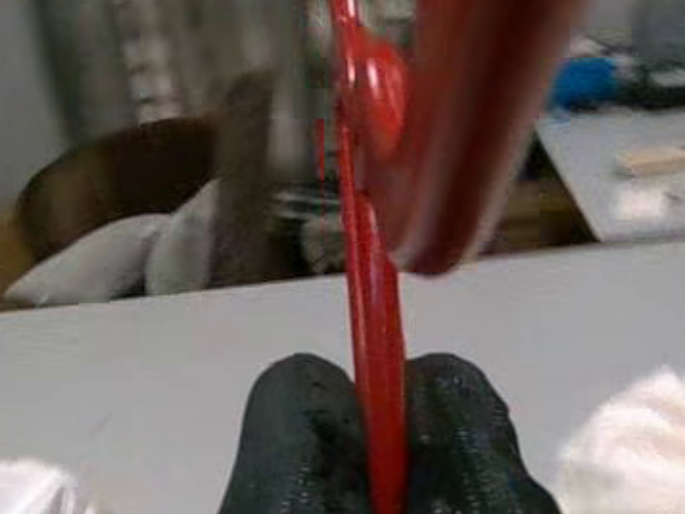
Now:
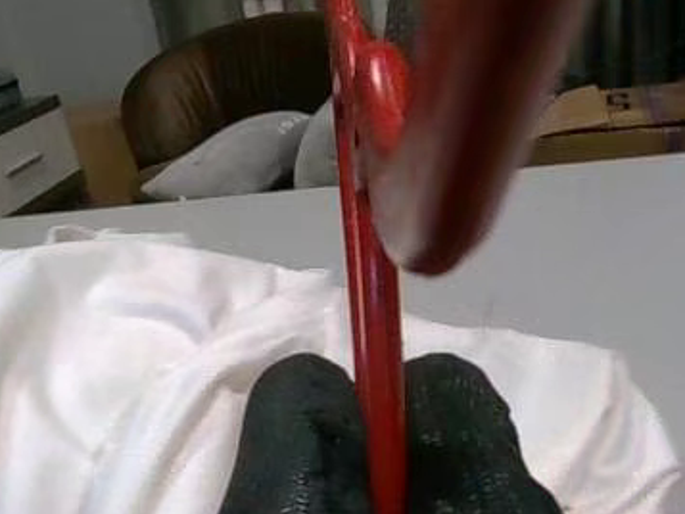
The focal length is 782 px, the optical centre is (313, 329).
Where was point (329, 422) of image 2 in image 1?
on the gripper
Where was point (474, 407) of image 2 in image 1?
on the gripper
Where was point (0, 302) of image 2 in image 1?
out of view
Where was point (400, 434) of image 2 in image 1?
on the gripper
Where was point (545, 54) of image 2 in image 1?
on the gripper
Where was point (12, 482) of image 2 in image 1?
out of view
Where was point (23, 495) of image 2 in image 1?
out of view
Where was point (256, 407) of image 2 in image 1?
on the gripper
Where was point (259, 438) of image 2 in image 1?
on the gripper
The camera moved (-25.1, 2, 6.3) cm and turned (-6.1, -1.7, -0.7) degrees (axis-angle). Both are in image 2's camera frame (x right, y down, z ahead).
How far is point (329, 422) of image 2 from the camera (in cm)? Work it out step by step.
In image 1: it moves with the camera, so can't triangulate
Estimated depth: about 7.4 cm
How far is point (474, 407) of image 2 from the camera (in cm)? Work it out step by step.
In image 1: it moves with the camera, so can't triangulate
Estimated depth: about 7.8 cm
